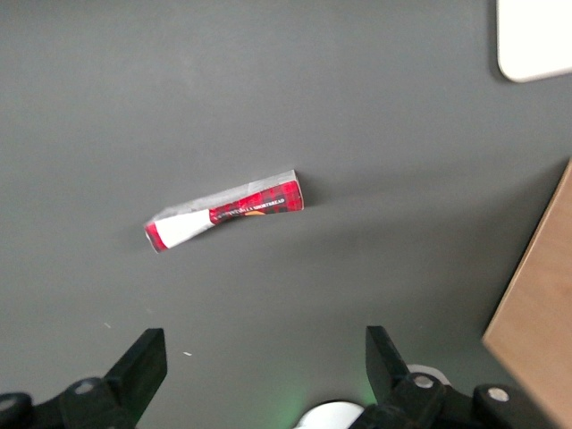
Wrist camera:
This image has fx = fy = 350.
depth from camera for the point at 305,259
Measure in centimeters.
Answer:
The point at 305,259 is at a depth of 58.7 centimeters.
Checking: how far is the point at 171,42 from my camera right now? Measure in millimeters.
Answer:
Seen from the camera, the point at 171,42 lies at a depth of 481 millimeters.
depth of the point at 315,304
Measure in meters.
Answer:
The point at 315,304 has a depth from the camera of 0.614 meters.
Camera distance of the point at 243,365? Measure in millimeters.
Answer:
In camera coordinates, the point at 243,365 has a depth of 650 millimeters.
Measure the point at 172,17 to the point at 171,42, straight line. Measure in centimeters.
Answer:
Measured point to point, the point at 172,17 and the point at 171,42 are 3.1 centimeters apart.
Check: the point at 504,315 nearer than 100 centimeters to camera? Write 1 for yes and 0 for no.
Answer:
1
